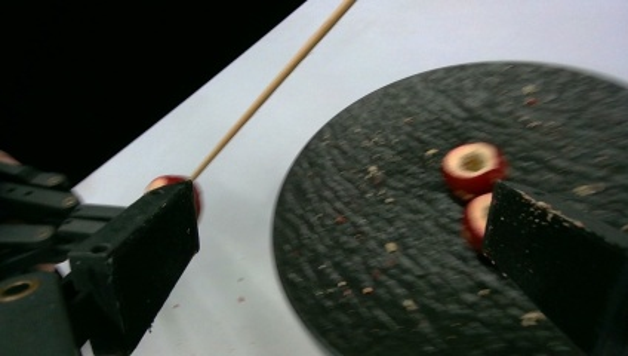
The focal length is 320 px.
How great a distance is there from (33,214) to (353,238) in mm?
176

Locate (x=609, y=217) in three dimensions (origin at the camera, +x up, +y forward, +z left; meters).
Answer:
(-0.017, 0.137, -0.127)

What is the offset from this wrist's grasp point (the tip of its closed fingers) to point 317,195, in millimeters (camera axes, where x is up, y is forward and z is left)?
(-5, 105, 6)

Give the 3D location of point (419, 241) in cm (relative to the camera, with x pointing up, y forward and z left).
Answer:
(-3.4, 17.1, -5.7)

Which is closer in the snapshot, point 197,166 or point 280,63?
point 197,166

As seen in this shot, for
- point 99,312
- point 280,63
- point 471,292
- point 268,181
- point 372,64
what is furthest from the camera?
point 280,63

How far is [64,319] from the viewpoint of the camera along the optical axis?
0.164 feet

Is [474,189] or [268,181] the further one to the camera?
[268,181]

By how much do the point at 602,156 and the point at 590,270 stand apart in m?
0.127

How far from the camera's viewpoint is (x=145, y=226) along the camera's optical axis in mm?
70

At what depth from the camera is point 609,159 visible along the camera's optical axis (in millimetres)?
150

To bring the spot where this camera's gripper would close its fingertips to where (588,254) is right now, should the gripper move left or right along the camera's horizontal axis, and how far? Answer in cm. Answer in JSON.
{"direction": "right", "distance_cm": 4.5}

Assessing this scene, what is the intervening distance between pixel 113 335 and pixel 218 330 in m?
0.153

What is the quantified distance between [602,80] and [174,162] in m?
0.370

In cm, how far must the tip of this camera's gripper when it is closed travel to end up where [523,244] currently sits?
5.5

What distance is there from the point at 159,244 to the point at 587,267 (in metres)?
0.090

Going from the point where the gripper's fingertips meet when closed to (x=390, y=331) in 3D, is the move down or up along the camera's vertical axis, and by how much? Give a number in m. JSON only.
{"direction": "down", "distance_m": 0.062}

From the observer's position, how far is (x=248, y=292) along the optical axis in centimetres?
21.0

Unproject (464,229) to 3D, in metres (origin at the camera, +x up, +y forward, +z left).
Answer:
(-0.025, 0.153, -0.072)

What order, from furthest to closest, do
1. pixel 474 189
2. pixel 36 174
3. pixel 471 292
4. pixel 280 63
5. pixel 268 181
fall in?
pixel 280 63 → pixel 268 181 → pixel 36 174 → pixel 474 189 → pixel 471 292

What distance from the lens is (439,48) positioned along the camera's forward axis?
29.5 cm

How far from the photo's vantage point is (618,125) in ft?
0.511

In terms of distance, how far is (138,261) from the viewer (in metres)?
0.067

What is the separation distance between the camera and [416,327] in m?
0.140

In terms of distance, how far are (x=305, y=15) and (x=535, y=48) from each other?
341mm

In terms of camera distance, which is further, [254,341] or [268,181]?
[268,181]

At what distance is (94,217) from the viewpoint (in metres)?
0.179
